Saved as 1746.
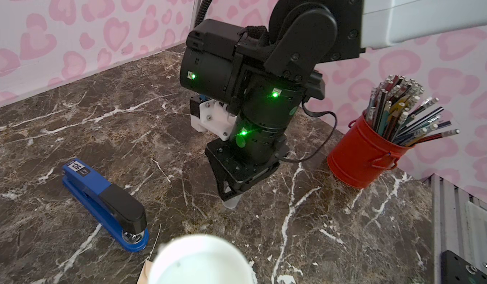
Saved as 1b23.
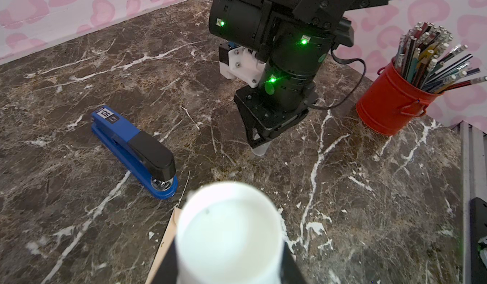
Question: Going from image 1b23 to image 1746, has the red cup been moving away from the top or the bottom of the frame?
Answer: the top

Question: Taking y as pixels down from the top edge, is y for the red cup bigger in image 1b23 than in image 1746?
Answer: no

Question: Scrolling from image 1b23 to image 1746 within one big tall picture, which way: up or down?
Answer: up

